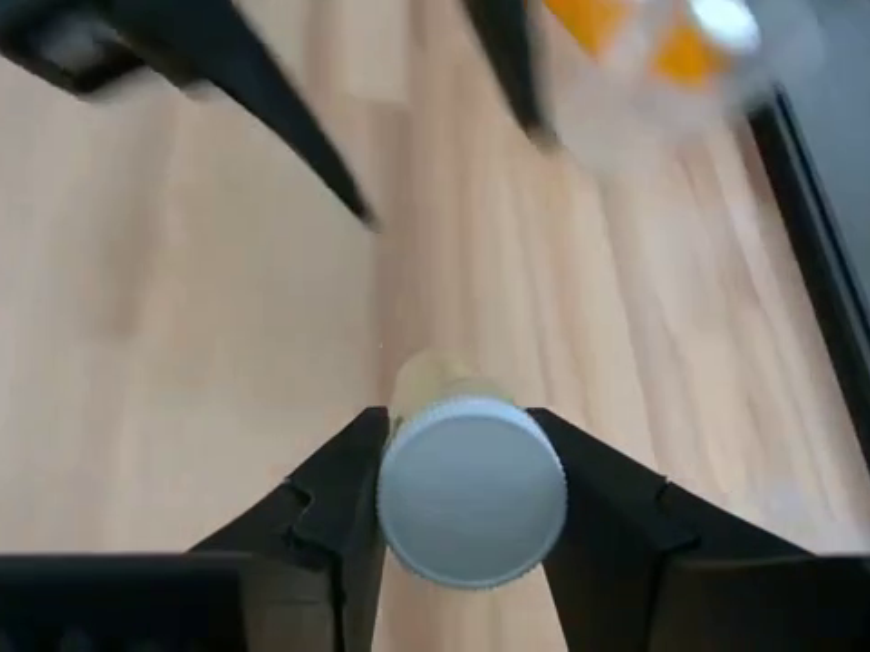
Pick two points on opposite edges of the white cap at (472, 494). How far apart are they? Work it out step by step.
Real span ≈ 2.7 cm
Edge pixels: (472, 397), (472, 587)
Apparent span = 587 - 397 = 190 px
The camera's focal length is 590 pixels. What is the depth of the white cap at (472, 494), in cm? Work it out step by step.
Distance = focal length * real span / apparent span = 590 * 2.7 / 190 = 8.4 cm
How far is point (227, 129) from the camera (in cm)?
32.3
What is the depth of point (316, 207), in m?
0.31
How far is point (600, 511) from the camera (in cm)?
7.4
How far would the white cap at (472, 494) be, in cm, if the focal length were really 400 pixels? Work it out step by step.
Distance = focal length * real span / apparent span = 400 * 2.7 / 190 = 5.7 cm
